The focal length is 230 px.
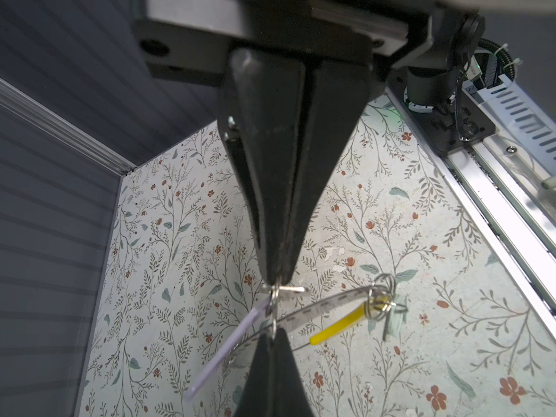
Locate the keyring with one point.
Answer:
[317, 307]

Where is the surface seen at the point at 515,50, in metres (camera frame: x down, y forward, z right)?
(-0.216, 0.352, 0.346)

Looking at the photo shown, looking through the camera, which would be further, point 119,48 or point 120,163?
point 120,163

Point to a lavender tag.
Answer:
(217, 360)

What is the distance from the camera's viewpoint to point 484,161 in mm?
310

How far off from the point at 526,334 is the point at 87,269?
2.577 ft

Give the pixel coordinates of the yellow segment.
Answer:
[335, 327]

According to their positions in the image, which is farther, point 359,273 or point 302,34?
point 359,273

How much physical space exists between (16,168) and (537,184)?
2.978 ft

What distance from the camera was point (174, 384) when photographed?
1.205 feet

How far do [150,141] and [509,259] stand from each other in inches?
32.08

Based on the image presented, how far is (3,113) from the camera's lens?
512 millimetres

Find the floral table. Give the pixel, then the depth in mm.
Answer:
[425,360], 258 mm

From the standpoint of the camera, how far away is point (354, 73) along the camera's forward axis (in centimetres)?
7.4

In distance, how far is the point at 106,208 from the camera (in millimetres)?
664

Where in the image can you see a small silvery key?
(293, 288)

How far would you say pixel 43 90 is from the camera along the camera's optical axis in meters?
0.538

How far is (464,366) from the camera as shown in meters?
0.244

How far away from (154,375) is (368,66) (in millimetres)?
499

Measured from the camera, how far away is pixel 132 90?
22.53 inches

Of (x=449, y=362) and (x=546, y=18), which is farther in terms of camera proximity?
(x=546, y=18)

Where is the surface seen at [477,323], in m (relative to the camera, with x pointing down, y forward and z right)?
(0.113, 0.253, 0.210)
